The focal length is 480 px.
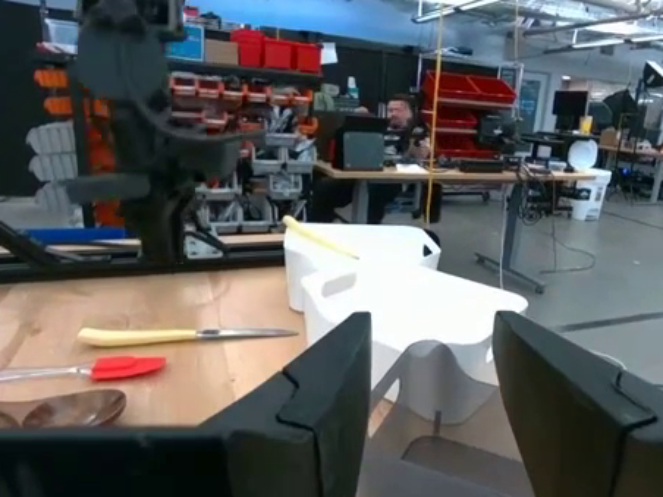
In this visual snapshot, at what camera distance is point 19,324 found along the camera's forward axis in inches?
21.36

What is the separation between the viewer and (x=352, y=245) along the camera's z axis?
668mm

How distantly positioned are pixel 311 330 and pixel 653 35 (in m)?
6.15

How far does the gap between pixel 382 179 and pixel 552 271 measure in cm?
182.8

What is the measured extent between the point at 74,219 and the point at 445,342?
2.64 meters

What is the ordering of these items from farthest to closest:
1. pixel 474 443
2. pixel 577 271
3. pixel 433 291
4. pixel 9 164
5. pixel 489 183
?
pixel 9 164, pixel 577 271, pixel 489 183, pixel 433 291, pixel 474 443

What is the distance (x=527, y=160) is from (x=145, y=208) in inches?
125.07

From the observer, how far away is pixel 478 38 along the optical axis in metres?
5.08

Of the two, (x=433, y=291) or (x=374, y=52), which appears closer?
(x=433, y=291)

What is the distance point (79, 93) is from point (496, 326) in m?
2.65

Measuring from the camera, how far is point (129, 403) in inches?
16.18

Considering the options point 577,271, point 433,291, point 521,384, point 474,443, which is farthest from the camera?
point 577,271

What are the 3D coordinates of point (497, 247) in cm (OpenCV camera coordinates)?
(134.6, -1.1, 370.7)

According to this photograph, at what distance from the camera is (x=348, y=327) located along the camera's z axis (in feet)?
0.31

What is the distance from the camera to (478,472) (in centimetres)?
33.3

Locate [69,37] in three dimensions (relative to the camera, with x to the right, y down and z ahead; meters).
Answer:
(-1.268, -1.033, 2.468)

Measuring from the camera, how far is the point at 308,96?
7.553 ft

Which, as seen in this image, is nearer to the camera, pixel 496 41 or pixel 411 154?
pixel 411 154

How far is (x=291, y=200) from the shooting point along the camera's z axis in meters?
2.34

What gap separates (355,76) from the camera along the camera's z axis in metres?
4.62

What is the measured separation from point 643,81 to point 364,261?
5.62 m

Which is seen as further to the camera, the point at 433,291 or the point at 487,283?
the point at 487,283

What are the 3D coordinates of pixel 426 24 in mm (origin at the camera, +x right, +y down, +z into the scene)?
(1001, -2354, 4896)
